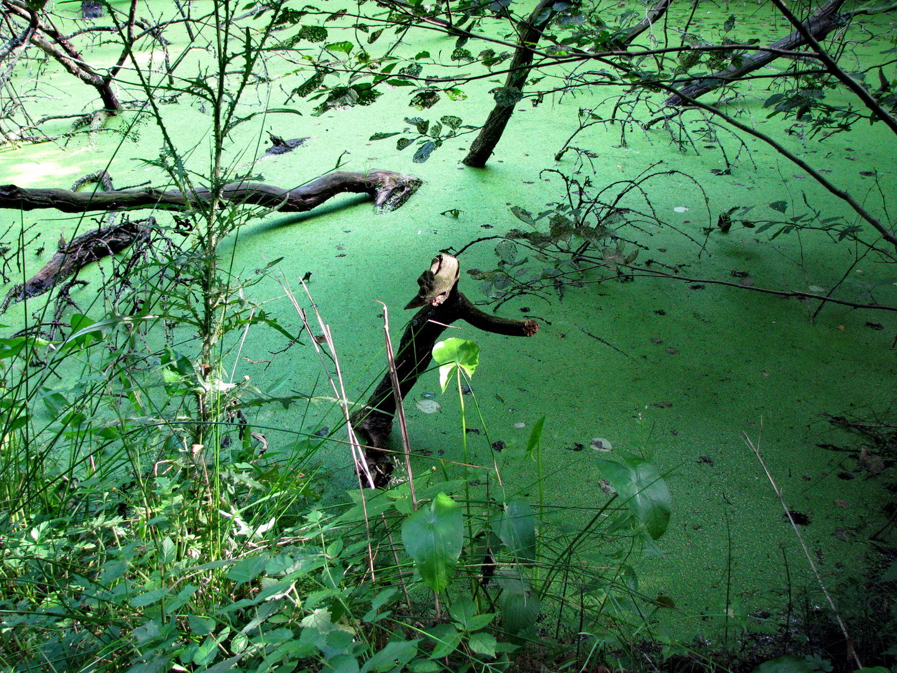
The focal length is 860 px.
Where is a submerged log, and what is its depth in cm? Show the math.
Pixel: (422, 354)
Edge pixels: (366, 458), (458, 262)
Apparent span = √((458 − 366)² + (458 − 262)²) = 217 px
Actual span ≈ 66.8 cm
Distance = focal length × actual span / apparent span = 860 × 66.8 / 217 = 264.7 cm
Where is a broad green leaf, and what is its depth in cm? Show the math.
Pixel: (435, 540)
Edge pixels: (432, 589), (440, 493)
Apparent span = √((440 − 432)² + (589 − 493)²) = 96 px
Actual span ≈ 19.0 cm
Distance = focal length × actual span / apparent span = 860 × 19.0 / 96 = 170.2 cm
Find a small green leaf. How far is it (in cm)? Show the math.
Pixel: (640, 491)
Edge pixels: (602, 458), (666, 525)
Apparent span = √((666 − 602)² + (525 − 458)²) = 93 px
Actual span ≈ 19.9 cm
Distance = focal length × actual span / apparent span = 860 × 19.9 / 93 = 184.0 cm
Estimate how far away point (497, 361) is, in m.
3.160
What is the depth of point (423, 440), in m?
2.795
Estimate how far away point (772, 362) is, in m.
3.077
